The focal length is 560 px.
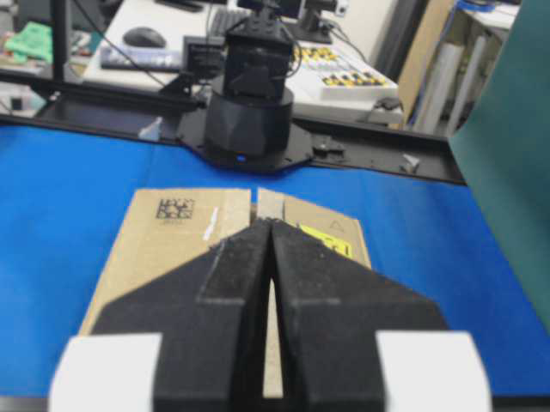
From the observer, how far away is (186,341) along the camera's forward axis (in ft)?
0.279

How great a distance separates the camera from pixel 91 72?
1.152m

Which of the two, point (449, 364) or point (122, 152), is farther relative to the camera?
point (122, 152)

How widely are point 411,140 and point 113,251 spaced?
0.709 m

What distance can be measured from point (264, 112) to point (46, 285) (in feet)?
1.267

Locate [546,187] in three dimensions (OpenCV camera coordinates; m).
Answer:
(0.328, -0.031, 0.665)

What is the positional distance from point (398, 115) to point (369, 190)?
0.540 metres

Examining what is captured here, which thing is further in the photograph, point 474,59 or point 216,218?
point 474,59

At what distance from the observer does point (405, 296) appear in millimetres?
100

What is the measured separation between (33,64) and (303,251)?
3180mm

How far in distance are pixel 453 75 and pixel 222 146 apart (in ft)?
8.239

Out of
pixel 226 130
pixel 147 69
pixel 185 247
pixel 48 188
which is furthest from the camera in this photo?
pixel 147 69

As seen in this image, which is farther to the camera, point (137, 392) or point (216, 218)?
point (216, 218)

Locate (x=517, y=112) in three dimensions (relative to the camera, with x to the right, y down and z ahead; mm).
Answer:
(341, -139, 772)

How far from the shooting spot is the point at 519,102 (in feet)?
2.524

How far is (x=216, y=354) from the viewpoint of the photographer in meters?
0.082

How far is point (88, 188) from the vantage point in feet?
2.255

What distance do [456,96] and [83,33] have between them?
2.077 meters

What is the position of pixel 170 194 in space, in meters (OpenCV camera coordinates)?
(-0.090, -0.017, 0.498)

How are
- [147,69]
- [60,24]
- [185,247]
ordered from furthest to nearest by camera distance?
[147,69] > [60,24] > [185,247]

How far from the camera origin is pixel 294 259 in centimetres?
11.8

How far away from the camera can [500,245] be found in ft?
2.421

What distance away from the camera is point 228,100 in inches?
30.76
